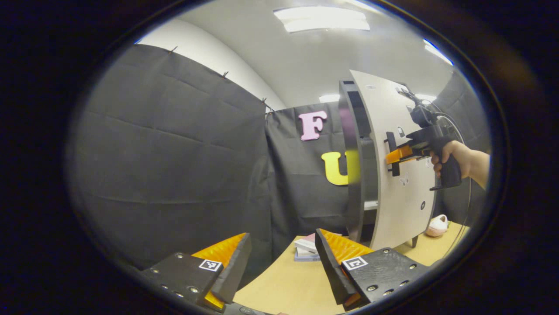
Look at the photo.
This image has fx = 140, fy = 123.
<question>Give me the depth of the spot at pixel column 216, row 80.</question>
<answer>0.902 m</answer>
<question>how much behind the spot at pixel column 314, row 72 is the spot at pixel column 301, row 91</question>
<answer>0.675 m</answer>
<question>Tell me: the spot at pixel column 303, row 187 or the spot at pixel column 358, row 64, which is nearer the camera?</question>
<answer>the spot at pixel column 303, row 187</answer>
